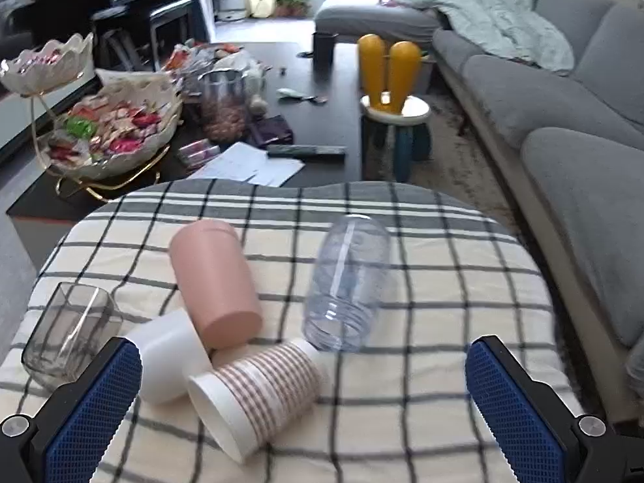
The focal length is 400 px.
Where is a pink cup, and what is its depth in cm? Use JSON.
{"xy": [216, 281], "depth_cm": 33.2}
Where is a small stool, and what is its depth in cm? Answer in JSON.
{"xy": [395, 118], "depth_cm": 131.1}
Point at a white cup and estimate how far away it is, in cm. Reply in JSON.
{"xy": [167, 359], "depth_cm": 27.7}
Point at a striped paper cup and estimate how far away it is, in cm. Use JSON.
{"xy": [258, 392], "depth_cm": 25.4}
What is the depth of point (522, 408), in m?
0.073
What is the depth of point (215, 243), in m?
0.357
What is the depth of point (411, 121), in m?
1.329
